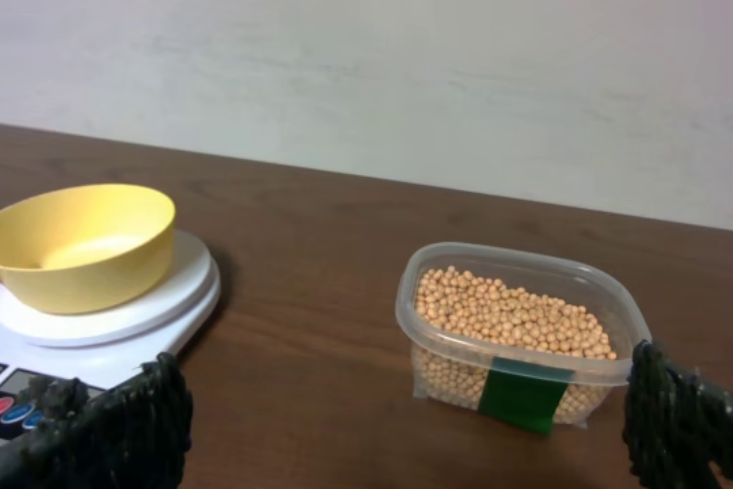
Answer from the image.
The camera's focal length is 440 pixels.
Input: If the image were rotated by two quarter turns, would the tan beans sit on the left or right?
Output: Left
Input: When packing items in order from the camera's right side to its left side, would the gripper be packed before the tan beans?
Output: No
